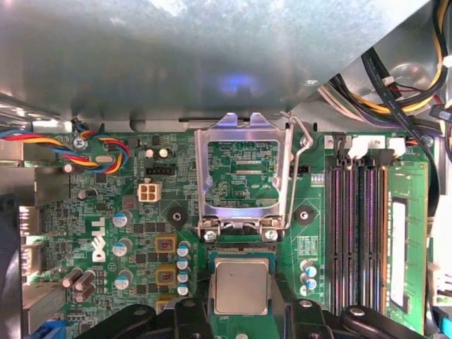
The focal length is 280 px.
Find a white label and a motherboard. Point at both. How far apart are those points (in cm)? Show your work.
White label: at (399, 208), depth ≈ 14.7 cm
Motherboard: at (135, 236), depth ≈ 16.5 cm
Offset in the image plane ≈ 14.7 cm
Depth offset = 16.5 - 14.7 = 1.8 cm
Total distance = sqrt(offset in the image plane^2 + depth offset^2) = sqrt(14.7^2 + 1.8^2) = 14.8 cm
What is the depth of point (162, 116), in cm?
16.3
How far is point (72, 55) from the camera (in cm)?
7.2
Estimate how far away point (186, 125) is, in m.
0.173
